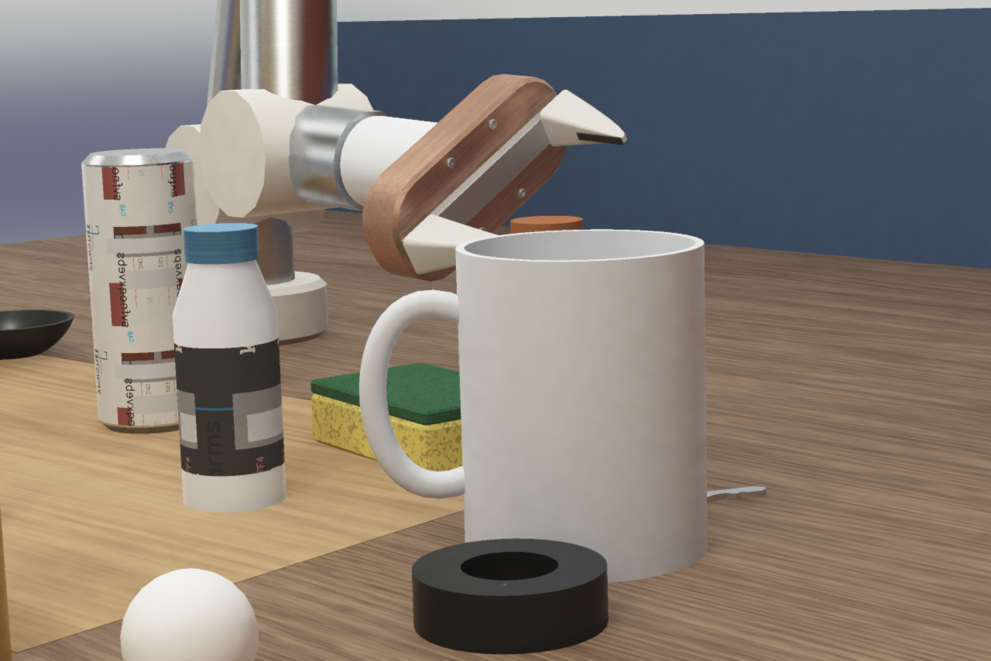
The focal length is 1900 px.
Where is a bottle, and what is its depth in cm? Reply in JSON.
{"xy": [228, 374], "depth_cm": 75.8}
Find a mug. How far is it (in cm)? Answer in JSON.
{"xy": [569, 394], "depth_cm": 65.0}
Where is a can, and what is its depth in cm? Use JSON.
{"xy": [136, 280], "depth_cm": 89.8}
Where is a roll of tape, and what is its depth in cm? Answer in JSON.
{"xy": [510, 607], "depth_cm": 58.9}
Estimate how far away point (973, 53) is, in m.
1.359
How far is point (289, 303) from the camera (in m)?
1.142
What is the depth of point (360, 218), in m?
1.823
